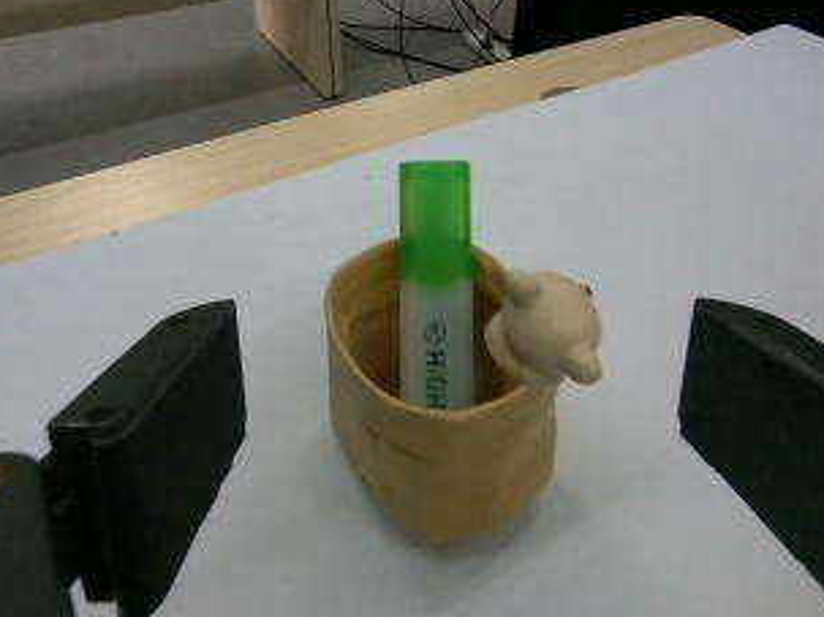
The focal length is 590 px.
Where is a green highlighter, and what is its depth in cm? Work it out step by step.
Position in the image: (433, 284)
Endpoints: (401, 285), (471, 285)
Size in pixels = 471 - 401 = 70 px
Actual size ~ 2.3 cm
Distance from the camera = focal length * actual size / size in pixels = 590 * 2.3 / 70 = 19.4 cm
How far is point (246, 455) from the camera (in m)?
0.234
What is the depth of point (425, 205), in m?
0.194
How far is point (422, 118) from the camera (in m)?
0.460
